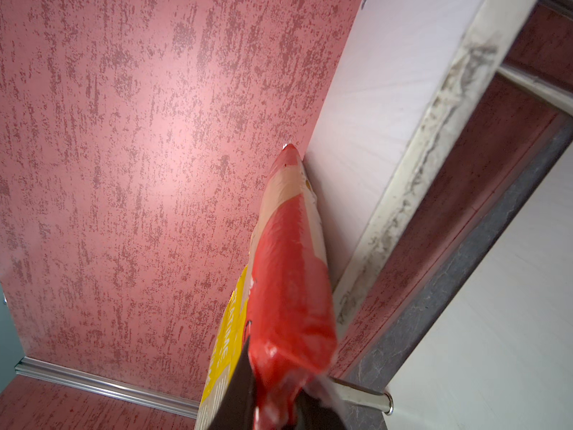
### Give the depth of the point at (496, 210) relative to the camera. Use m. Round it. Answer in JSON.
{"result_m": 0.42}

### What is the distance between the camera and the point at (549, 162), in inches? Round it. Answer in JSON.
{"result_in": 14}

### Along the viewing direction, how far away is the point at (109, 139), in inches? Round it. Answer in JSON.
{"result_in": 16}

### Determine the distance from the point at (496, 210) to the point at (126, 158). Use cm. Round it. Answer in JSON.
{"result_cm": 65}

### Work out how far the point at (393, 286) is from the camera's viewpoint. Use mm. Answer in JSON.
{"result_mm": 569}

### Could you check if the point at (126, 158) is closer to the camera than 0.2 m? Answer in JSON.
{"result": false}

